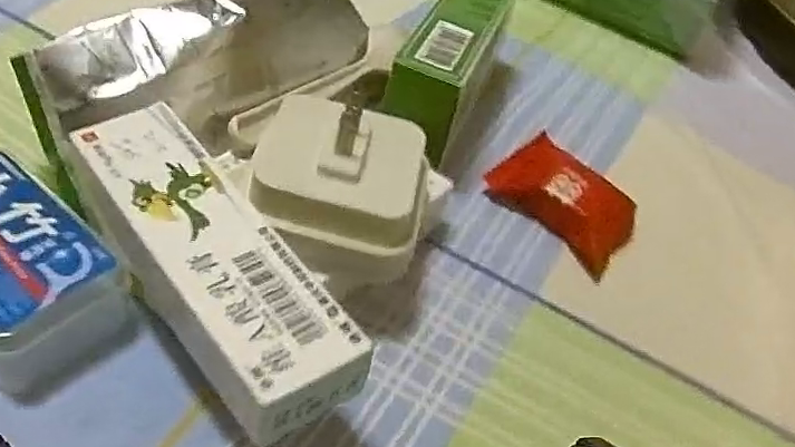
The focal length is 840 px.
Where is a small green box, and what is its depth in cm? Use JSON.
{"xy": [454, 59], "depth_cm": 33.6}
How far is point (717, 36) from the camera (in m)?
0.505
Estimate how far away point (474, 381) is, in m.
0.295
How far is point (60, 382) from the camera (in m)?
0.272
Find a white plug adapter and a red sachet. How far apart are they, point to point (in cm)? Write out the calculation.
White plug adapter: at (342, 176), depth ≈ 28.1 cm
Red sachet: at (560, 187), depth ≈ 34.3 cm
Difference across the image ≈ 9.8 cm
Depth difference = 34.3 - 28.1 = 6.2 cm
Distance = √(difference across the image² + depth difference²) = √(9.8² + 6.2²) = 11.6 cm
